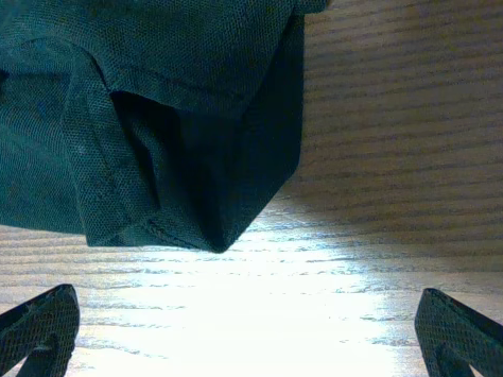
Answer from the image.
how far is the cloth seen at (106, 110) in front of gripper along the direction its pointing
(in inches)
1.6
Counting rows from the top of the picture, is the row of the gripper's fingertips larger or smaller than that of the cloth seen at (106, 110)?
larger
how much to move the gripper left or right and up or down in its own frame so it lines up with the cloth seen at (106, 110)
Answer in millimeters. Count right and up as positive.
[-46, 48]
